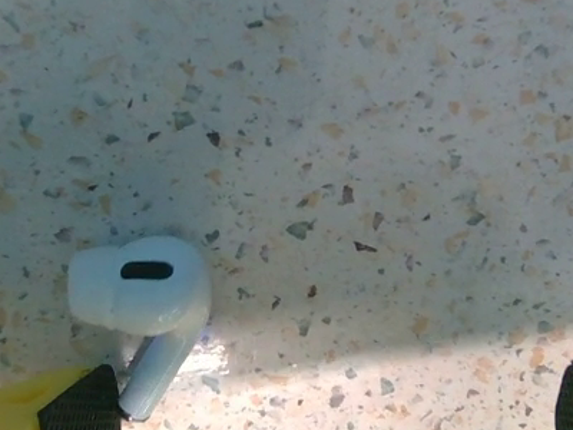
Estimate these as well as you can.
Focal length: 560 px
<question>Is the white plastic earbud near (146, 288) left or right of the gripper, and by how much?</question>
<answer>Just about 29 millimetres left.</answer>
